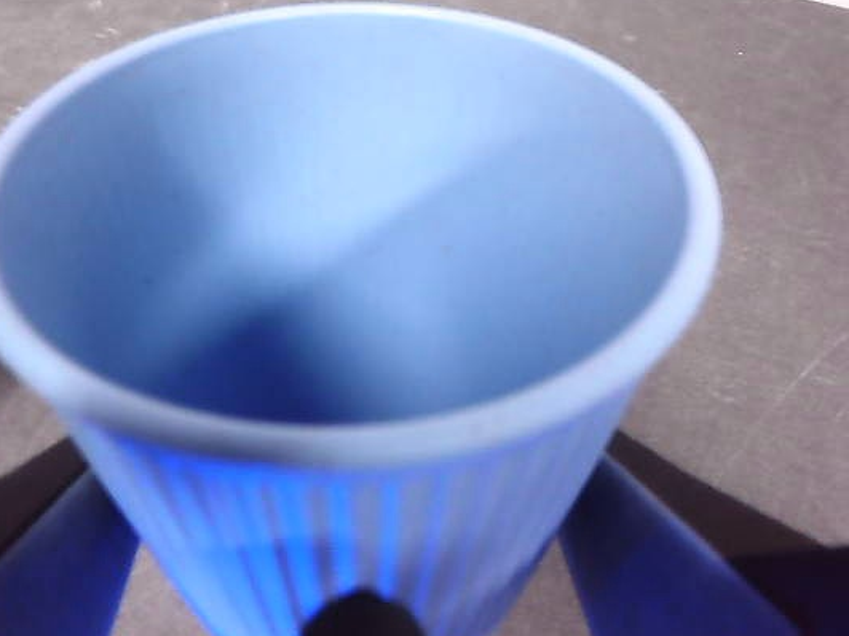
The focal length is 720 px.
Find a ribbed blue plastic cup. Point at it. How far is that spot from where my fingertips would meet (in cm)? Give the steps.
Where the fingertips would meet: at (350, 407), depth: about 13.4 cm
Ribbed blue plastic cup: at (340, 274), depth: about 12.9 cm
Forward = object depth - fingertip depth = 12.9 - 13.4 = -0.5 cm
Right of the fingertips: about -0.2 cm
Down from the fingertips: about -2.5 cm
Distance = sqrt(forward^2 + right^2 + down^2) = sqrt((-0.5)^2 + (-0.2)^2 + (-2.5)^2) = 2.6 cm
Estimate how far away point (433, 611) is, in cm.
8.0
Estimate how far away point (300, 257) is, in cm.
12.6
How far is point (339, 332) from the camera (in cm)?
13.5
